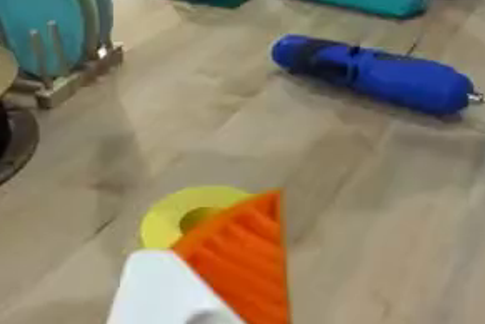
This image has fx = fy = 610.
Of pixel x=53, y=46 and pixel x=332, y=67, pixel x=332, y=67 is lower.
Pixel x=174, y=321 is 20.3 cm above the work surface.
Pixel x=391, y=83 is 2.8 cm above the work surface.
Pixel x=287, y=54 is 2.5 cm above the work surface.
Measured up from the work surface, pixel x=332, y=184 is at 0.0 cm.
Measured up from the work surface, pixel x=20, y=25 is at 5.8 cm.
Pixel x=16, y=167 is 0.0 cm above the work surface.
